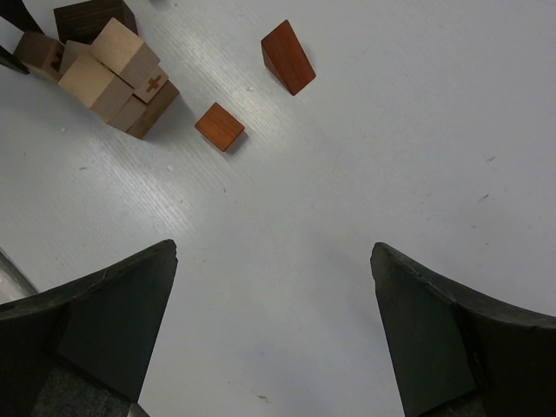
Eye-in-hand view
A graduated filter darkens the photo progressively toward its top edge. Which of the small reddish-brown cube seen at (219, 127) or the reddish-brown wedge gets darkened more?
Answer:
the reddish-brown wedge
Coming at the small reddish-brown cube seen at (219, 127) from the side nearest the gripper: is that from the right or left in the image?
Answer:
right
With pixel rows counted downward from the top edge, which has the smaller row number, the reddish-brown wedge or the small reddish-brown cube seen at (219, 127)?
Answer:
the reddish-brown wedge
